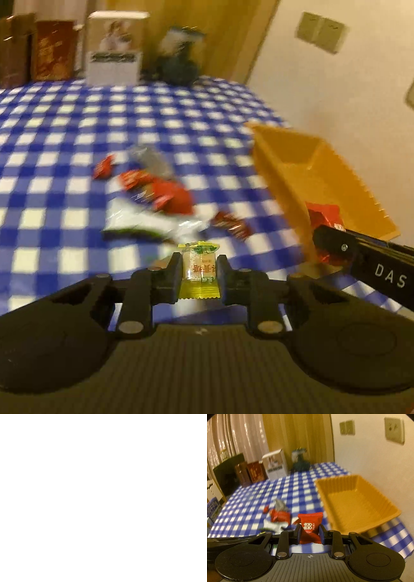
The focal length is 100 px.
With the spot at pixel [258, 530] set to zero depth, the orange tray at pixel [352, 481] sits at 9.4 cm.
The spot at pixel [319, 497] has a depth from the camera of 40.3 cm.
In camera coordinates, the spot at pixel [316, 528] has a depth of 13.2 cm.
